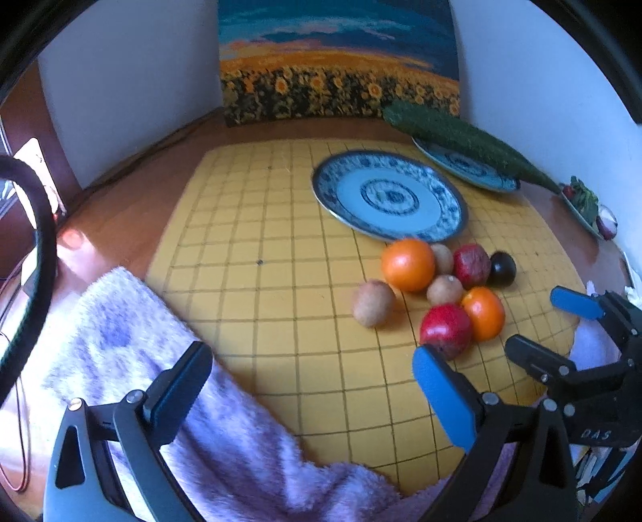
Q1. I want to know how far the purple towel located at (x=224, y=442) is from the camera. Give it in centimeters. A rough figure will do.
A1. 9

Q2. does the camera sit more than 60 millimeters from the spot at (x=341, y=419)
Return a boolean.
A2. True

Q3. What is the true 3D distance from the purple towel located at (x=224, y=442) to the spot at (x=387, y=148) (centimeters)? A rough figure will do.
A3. 35

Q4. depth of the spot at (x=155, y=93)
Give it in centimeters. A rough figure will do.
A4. 29

